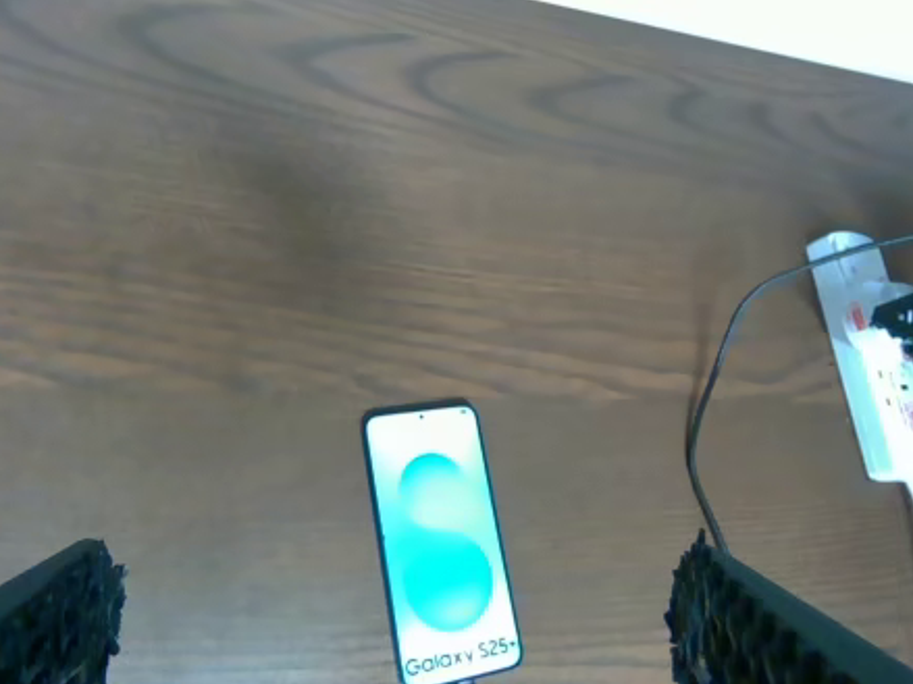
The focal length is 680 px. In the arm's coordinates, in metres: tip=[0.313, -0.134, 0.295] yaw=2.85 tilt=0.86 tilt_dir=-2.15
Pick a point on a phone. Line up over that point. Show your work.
Phone: pixel (431, 493)
Going straight down, the gripper lands at: (222, 587)
Gap right in the image: about 0.117 m
Gap up in the image: about 0.055 m
Image right, in the arm's axes = (cos(yaw), sin(yaw)) = (cos(2.85), sin(2.85)) = (-0.958, 0.287)
Image up, in the arm's axes = (-sin(yaw), cos(yaw)) = (-0.287, -0.958)
Move = gap right * image right + gap up * image up = 0.117 * (-0.958, 0.287) + 0.055 * (-0.287, -0.958) = (-0.128, -0.019) m
Target = tip + move = (0.313, -0.134) + (-0.128, -0.019) = (0.185, -0.153) m
Distance to move = sqrt((-0.128)^2 + (-0.019)^2) = 0.129 m
Lined up before moving (within 0.02 m)? 0.129 >= 0.02, so no
